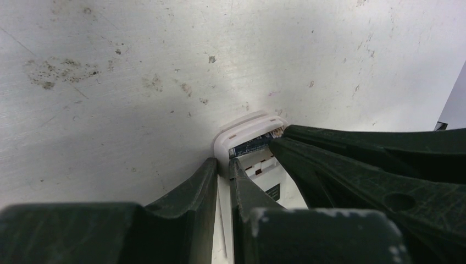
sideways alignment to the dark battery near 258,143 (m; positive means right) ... 0.02
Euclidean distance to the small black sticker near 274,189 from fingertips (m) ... 0.06
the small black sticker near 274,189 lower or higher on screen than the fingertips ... lower
